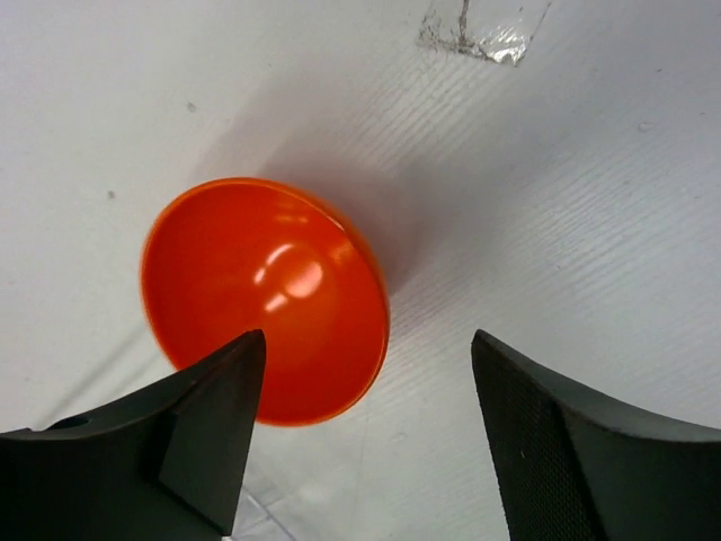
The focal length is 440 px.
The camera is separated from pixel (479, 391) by 14.5 centimetres.
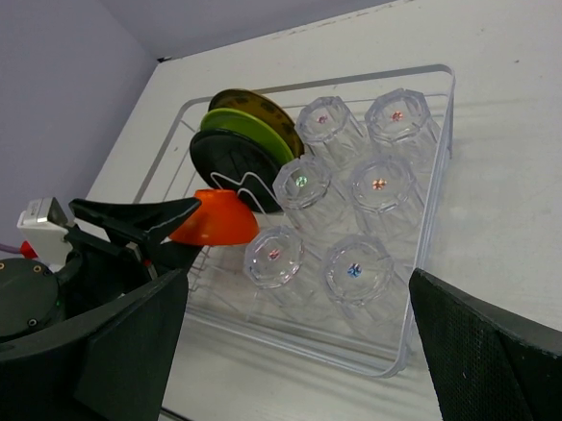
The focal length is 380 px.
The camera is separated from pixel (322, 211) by 38.3 centimetres.
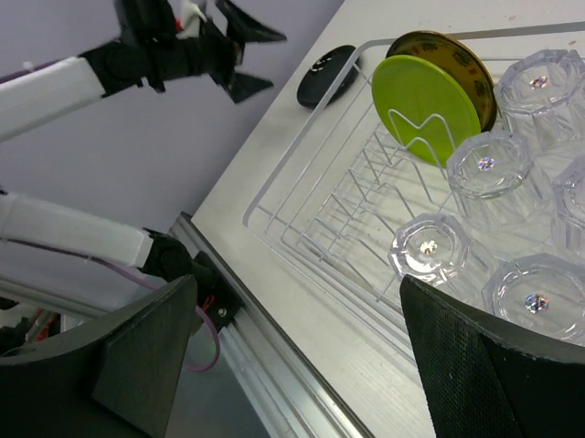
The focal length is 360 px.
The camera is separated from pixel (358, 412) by 37.3 centimetres.
